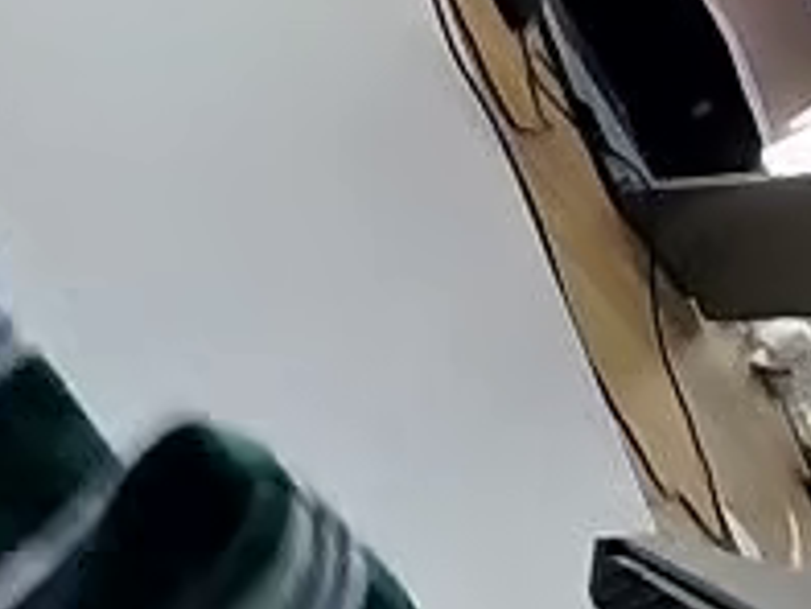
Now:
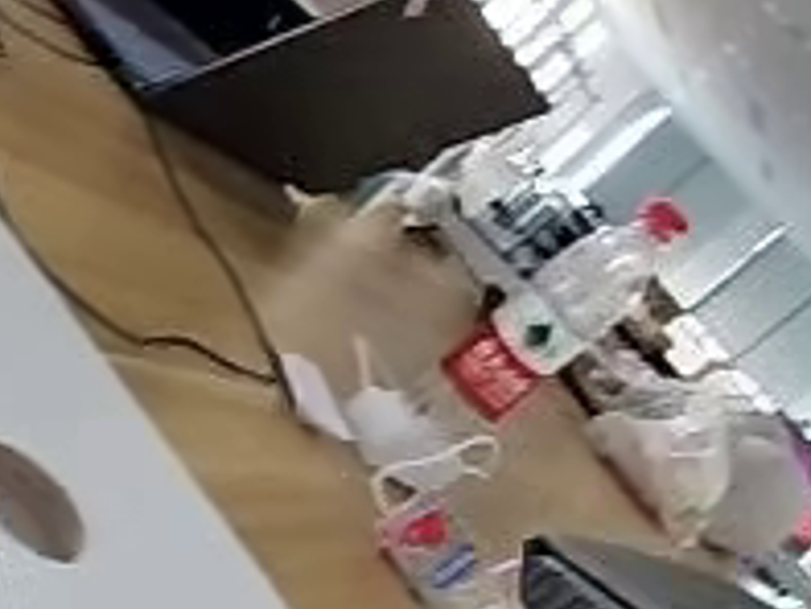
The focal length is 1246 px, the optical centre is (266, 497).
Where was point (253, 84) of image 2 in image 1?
[734, 212]
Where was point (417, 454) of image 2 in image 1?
out of view
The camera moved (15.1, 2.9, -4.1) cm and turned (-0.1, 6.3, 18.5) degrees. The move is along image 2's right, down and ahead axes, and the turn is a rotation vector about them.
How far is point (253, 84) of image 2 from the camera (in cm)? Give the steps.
In image 1: (734, 212)
Lens distortion: small
Corrected for the turn = (734, 212) rotated by (0.1, -6.3, -18.5) degrees = (476, 110)
Shift in x = 476 - 253 = 223 px
Pixels from centre = 476 - 266 = 210 px
Depth = (focal length · move right - pixels from centre · move ahead) / shift = (1246 · 15.1 - 210 · (-4.1)) / 223 = (18814.6 - (-861)) / 223 = 19675.6 / 223 = 88.2 cm
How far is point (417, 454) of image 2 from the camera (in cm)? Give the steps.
In image 1: out of view, so can't triangulate
Depth ≈ 70.0 cm
